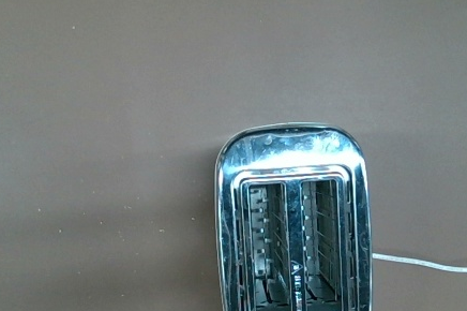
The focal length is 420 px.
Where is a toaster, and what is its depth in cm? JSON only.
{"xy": [294, 247], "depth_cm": 41.3}
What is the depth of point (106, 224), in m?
0.59
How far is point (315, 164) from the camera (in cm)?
40.5
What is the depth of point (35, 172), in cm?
58.1
